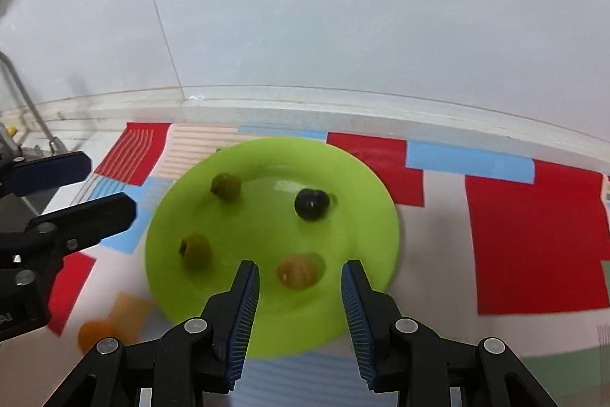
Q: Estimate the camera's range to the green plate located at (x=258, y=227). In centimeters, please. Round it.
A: 26 centimeters.
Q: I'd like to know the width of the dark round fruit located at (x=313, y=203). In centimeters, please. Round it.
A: 3 centimeters.
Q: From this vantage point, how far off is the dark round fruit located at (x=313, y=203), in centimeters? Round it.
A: 24 centimeters.
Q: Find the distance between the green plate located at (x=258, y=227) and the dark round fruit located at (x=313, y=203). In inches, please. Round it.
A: 2 inches.
